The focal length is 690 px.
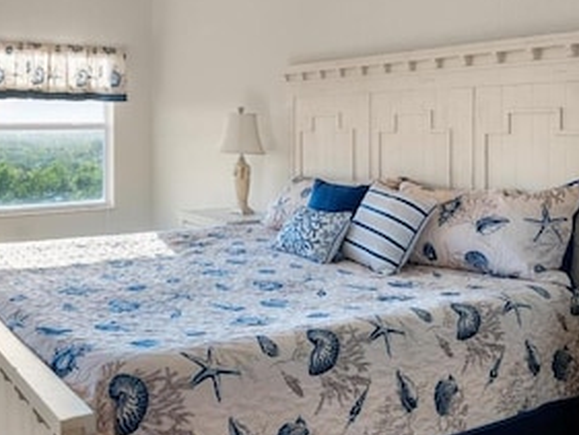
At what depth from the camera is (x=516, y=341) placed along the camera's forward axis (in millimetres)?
2579

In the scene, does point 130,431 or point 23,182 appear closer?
point 130,431

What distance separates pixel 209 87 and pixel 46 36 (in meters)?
1.40

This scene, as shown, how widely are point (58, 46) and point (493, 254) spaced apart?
3.72 meters

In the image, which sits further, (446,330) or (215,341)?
(446,330)

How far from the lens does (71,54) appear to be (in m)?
5.22

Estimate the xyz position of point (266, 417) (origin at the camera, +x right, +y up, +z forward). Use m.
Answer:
(-0.07, -0.52, 1.94)

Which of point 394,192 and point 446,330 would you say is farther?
point 394,192

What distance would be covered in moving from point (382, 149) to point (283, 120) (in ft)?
3.03

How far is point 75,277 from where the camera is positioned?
8.80ft

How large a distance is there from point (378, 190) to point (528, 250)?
689 millimetres

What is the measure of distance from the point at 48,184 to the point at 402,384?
394cm

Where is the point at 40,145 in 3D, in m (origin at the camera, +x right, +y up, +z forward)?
(-2.00, 0.57, 5.32)

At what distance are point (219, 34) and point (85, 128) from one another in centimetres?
146

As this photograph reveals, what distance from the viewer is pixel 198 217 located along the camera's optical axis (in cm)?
453

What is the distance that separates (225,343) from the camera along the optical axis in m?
1.93

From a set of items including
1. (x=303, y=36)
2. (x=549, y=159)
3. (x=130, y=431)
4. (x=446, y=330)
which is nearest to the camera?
(x=130, y=431)

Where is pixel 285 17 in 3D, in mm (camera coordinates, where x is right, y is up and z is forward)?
(-30, 1273, 4352)

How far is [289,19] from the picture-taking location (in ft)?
14.2

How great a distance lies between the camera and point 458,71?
10.9 feet

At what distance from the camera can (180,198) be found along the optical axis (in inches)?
218

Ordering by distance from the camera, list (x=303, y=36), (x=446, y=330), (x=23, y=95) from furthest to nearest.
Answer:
1. (x=23, y=95)
2. (x=303, y=36)
3. (x=446, y=330)

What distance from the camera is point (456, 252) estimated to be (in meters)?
3.04
